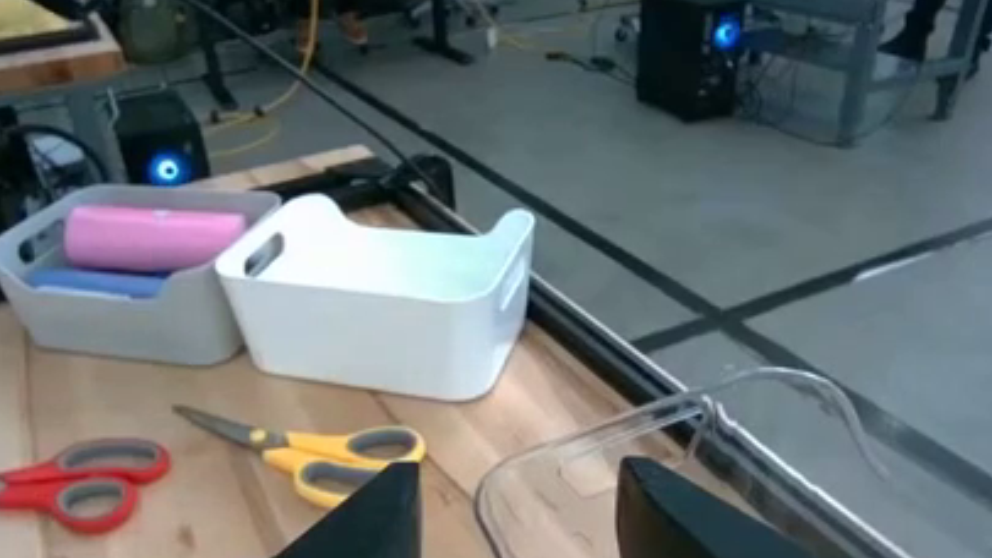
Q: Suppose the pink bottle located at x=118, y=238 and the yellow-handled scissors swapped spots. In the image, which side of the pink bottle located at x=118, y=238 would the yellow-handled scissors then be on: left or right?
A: left
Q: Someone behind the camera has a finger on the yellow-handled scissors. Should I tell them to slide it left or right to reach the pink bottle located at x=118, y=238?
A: left
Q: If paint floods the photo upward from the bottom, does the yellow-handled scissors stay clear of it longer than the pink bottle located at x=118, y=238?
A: no
